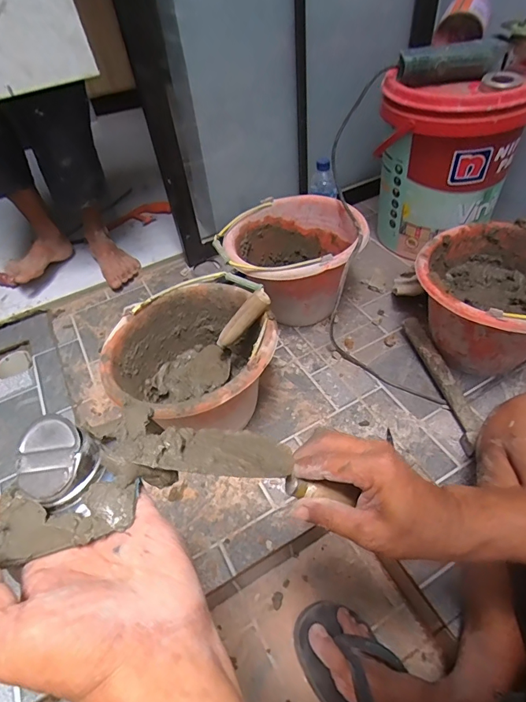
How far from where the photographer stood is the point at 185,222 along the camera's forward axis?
105.0 centimetres

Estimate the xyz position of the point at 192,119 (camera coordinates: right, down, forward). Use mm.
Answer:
(-165, -540, 956)

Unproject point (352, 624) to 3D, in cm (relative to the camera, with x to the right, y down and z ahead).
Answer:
(12.7, 38.9, 58.2)

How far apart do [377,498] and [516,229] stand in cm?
72.0

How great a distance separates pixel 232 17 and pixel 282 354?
78.8 cm

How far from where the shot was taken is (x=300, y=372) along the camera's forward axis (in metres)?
0.846

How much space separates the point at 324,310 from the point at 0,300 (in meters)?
0.842

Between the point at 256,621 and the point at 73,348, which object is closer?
the point at 256,621

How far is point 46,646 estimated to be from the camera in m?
0.189

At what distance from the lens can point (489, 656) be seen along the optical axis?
473mm

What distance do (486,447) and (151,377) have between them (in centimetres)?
57.2

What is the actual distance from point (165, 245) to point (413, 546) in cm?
101.0

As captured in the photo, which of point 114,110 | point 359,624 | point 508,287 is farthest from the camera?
point 114,110

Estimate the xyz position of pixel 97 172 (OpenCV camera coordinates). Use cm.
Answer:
(-40.2, -43.6, 99.9)

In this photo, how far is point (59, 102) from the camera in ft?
2.635

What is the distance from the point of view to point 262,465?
1.008ft

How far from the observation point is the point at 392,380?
81.1 cm

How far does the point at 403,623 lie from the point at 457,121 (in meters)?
0.892

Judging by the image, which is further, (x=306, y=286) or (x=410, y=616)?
(x=306, y=286)

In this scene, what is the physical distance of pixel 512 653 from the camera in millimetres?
464

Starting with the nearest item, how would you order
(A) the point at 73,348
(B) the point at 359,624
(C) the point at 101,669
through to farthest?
(C) the point at 101,669, (B) the point at 359,624, (A) the point at 73,348

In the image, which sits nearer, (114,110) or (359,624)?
(359,624)

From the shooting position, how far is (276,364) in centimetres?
86.5
